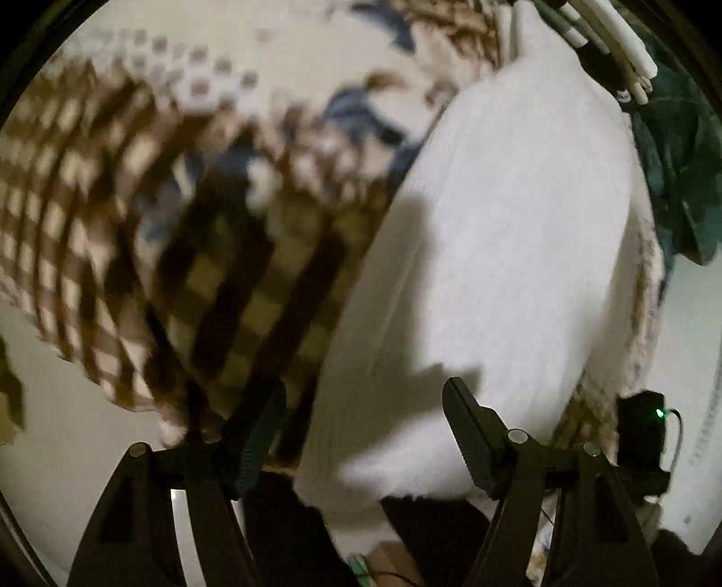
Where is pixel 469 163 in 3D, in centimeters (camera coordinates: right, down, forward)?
(5.6, -6.8, 12.4)

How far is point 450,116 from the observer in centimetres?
11.9

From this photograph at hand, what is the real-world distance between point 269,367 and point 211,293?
0.036m

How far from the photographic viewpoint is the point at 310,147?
0.099m

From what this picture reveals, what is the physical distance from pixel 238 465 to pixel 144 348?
6.1 centimetres

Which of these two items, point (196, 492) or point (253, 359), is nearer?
point (196, 492)

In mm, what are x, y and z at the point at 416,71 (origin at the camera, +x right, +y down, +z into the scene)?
(29, -117, 109)

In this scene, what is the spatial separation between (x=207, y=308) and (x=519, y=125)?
0.652 ft

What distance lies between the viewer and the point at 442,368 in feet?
0.438

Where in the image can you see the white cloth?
(505, 235)

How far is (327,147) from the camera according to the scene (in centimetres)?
10.1

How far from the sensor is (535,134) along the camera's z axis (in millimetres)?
138

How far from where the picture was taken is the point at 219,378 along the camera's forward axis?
0.096 m

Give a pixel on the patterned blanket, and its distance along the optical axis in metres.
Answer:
[189, 235], 0.086 metres

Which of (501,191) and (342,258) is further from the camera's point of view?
(501,191)

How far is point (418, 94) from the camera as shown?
0.111 m

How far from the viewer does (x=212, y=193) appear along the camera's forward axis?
0.088 meters

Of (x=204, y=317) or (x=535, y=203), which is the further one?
(x=535, y=203)
